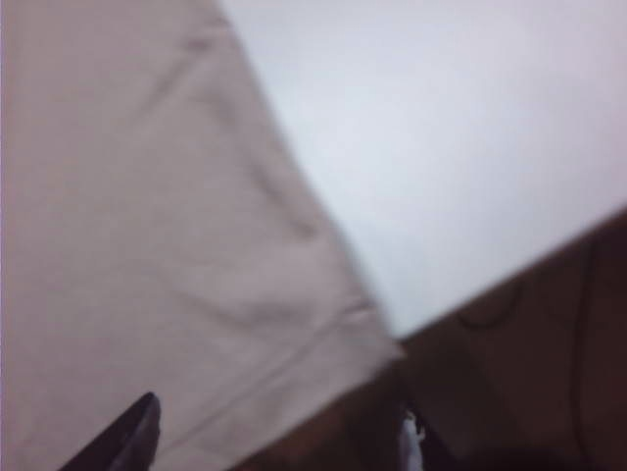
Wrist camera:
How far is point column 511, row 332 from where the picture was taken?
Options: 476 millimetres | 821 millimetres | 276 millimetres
821 millimetres
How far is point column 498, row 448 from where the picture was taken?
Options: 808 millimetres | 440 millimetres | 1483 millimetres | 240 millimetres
808 millimetres
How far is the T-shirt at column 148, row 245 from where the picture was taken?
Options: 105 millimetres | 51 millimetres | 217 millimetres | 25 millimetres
217 millimetres
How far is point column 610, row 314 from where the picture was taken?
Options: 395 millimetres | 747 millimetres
747 millimetres
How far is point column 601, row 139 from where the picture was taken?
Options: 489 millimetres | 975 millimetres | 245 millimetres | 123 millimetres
123 millimetres
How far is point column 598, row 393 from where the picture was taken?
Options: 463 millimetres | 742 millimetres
742 millimetres
